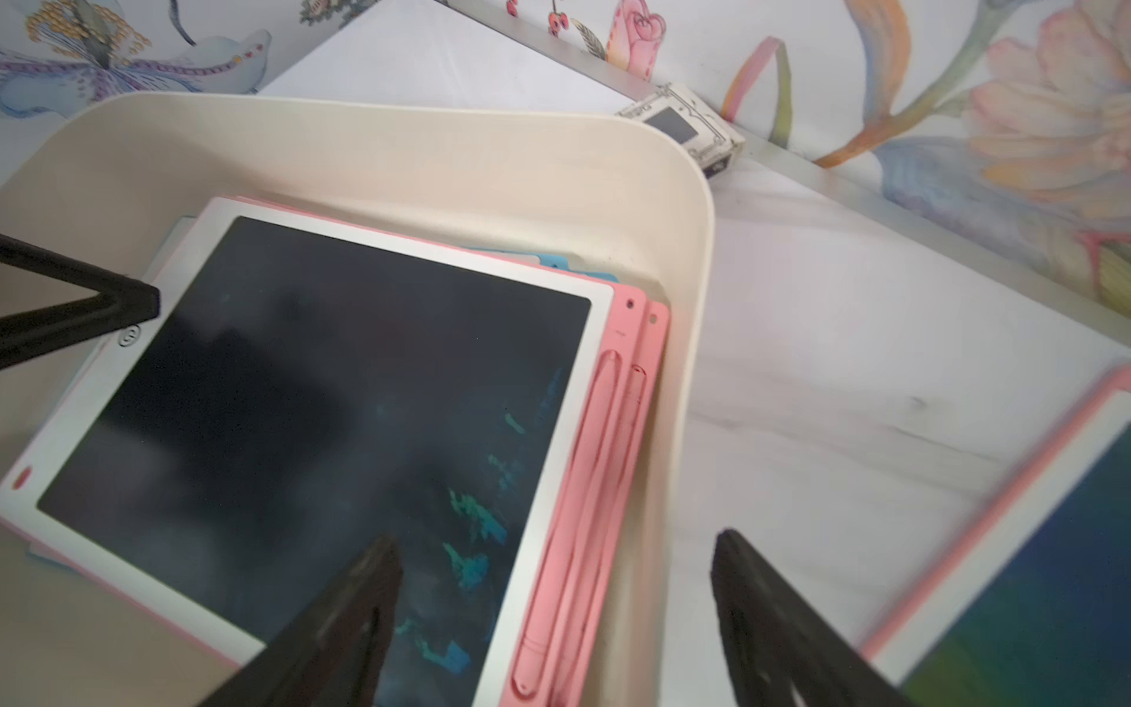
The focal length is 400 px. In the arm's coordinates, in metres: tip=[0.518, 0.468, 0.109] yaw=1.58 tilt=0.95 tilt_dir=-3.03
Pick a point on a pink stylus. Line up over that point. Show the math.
Pink stylus: pixel (559, 546)
Where the gripper would land: (576, 562)
Gap right in the image: about -0.006 m
Gap up in the image: about 0.005 m
Image right, in the arm's axes = (cos(yaw), sin(yaw)) = (cos(1.58), sin(1.58)) = (-0.009, 1.000)
Image up, in the arm's axes = (-sin(yaw), cos(yaw)) = (-1.000, -0.009)
Move = gap right * image right + gap up * image up = -0.006 * (-0.009, 1.000) + 0.005 * (-1.000, -0.009) = (-0.005, -0.006) m
Target = tip + move = (0.518, 0.468) + (-0.005, -0.006) = (0.513, 0.462) m
Distance to move = sqrt((-0.005)^2 + (-0.006)^2) = 0.008 m
Lined up already (within 0.02 m)? 0.008 < 0.02, so yes
